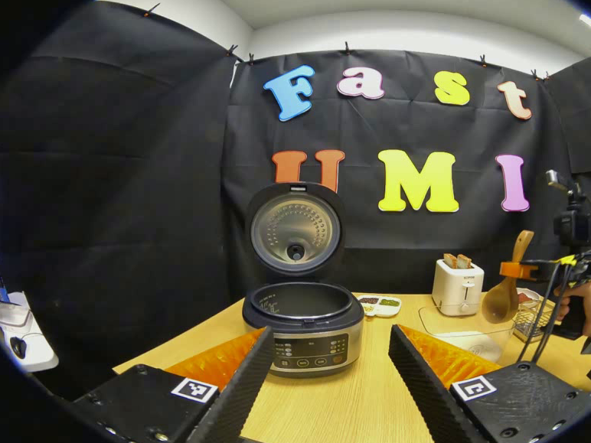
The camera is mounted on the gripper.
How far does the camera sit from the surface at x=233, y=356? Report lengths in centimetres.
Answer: Looking through the camera, the surface at x=233, y=356 is about 10.8 cm away.
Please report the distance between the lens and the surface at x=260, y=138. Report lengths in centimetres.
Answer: Seen from the camera, the surface at x=260, y=138 lies at a depth of 107.2 cm.
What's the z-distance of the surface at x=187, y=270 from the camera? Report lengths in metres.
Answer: The camera sees the surface at x=187, y=270 at a depth of 0.925 m.
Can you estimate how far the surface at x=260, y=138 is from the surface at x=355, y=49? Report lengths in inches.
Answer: The vector from the surface at x=355, y=49 to the surface at x=260, y=138 has a length of 29.7 in.
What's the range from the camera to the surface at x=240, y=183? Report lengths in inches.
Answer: Seen from the camera, the surface at x=240, y=183 lies at a depth of 41.7 in.
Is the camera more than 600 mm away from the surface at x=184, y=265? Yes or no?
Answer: Yes.
